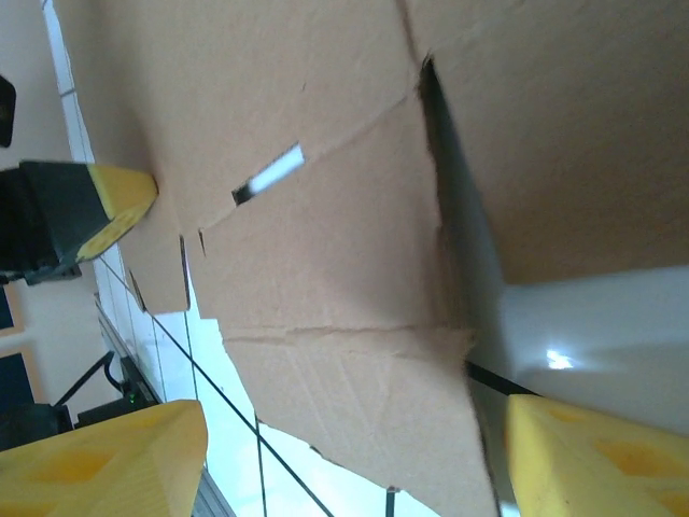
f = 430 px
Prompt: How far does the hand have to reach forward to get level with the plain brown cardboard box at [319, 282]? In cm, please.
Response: 5.4 cm ahead.

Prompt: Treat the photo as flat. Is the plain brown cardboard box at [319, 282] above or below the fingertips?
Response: In the photo, the plain brown cardboard box at [319, 282] is above the fingertips.

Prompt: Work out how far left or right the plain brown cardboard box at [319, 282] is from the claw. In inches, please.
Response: Probably 0.4 in left.

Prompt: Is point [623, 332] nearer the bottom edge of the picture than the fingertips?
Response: No.

